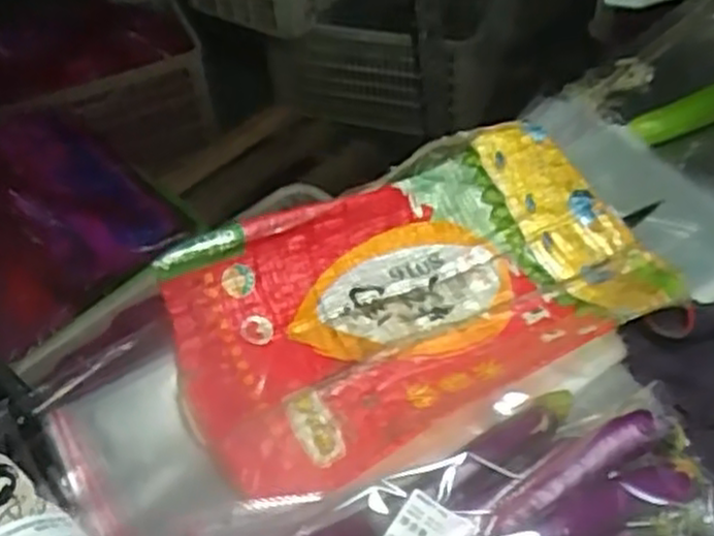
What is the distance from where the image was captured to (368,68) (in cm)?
190.1

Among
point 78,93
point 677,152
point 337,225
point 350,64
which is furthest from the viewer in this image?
point 350,64

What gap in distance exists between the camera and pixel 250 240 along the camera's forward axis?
2.010 feet

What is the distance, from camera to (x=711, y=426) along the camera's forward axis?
21.98 inches

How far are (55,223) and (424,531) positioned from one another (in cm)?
100.5

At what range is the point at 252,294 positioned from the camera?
60.9 centimetres

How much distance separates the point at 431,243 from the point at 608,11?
602 mm

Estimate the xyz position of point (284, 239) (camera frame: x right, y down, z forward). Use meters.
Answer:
(-0.058, -0.023, 0.621)

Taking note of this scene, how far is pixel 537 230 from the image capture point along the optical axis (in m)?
0.659

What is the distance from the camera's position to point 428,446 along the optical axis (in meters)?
0.532

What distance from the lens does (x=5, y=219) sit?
126.6cm

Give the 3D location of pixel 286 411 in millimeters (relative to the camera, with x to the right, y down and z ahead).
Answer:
(-51, 104, 559)

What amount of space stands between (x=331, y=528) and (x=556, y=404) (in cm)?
18.0

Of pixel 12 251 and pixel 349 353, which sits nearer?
pixel 349 353

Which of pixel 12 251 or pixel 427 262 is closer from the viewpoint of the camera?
pixel 427 262

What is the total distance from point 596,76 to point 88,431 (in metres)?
0.619

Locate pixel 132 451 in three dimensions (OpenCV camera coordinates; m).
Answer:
(-0.161, 0.132, 0.547)

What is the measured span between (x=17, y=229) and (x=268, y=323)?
826 millimetres

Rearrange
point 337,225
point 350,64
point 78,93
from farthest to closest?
1. point 350,64
2. point 78,93
3. point 337,225

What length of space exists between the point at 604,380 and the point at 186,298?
0.321 m

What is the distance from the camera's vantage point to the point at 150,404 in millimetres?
562

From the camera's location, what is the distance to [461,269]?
0.643 metres
